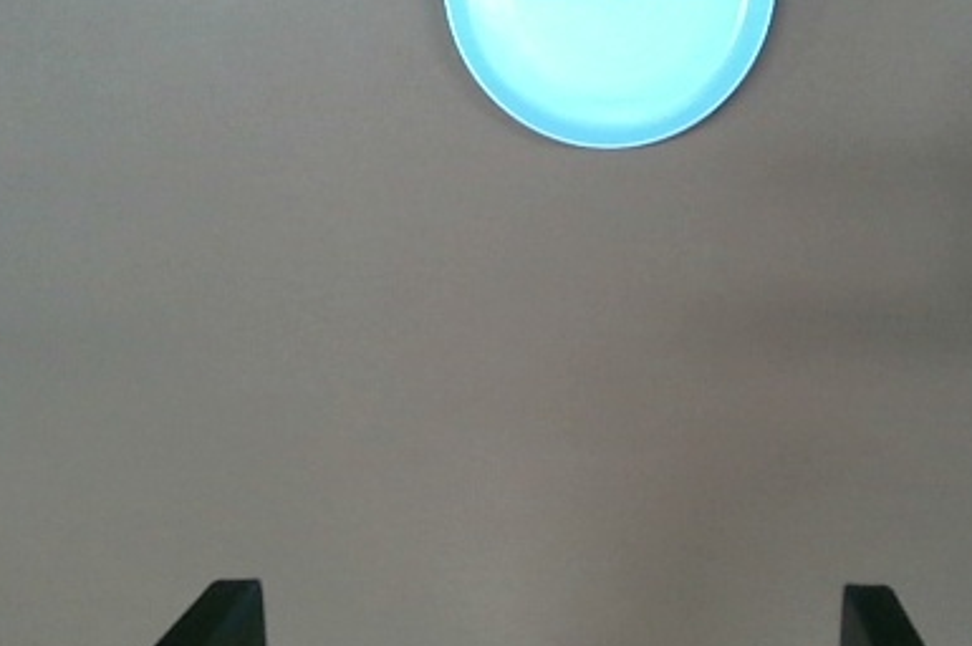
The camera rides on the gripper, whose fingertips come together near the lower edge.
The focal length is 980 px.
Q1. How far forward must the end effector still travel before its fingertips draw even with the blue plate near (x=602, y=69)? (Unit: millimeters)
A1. 420 millimetres.

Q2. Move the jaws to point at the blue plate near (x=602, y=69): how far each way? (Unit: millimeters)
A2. 3 millimetres right; 142 millimetres up.

